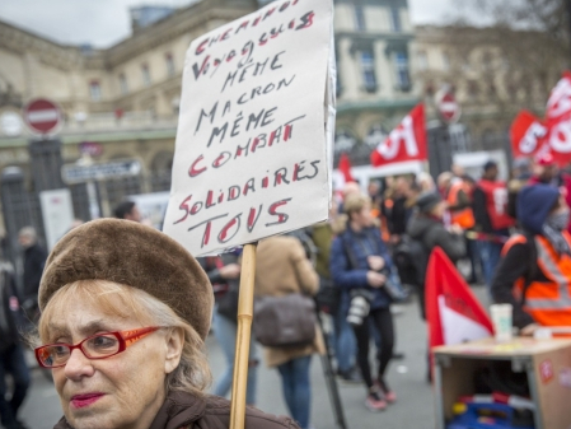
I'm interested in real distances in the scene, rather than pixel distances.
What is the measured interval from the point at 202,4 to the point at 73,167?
2156 centimetres

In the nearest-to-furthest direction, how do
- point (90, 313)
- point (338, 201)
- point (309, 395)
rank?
point (90, 313) → point (309, 395) → point (338, 201)

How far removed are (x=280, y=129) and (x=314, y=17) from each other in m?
0.38

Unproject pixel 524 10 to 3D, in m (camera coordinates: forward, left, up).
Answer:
(28.79, -9.77, 8.31)

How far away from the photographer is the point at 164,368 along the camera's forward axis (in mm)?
1766

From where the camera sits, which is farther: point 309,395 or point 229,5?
point 229,5

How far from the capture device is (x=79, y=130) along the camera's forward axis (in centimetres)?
3644

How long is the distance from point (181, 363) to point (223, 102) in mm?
910

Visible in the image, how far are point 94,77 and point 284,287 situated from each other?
4752cm

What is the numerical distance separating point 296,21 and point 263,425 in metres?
1.26

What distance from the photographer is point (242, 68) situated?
235 centimetres

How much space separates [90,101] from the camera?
49239 millimetres

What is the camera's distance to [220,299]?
5207 mm

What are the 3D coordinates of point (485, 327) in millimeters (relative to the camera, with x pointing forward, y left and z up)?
(3917, -1118, -634)

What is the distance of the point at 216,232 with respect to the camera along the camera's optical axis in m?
2.17

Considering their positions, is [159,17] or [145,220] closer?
[145,220]

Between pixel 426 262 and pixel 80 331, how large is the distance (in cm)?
526

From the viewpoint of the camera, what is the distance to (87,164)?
8.97m

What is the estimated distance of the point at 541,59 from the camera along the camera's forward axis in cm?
2994

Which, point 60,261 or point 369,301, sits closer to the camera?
point 60,261

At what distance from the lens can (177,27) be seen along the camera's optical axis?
37.6 metres

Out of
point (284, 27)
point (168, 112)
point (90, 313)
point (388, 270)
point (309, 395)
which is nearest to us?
point (90, 313)

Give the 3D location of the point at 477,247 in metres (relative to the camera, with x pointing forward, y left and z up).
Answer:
(11.17, -3.06, -0.53)
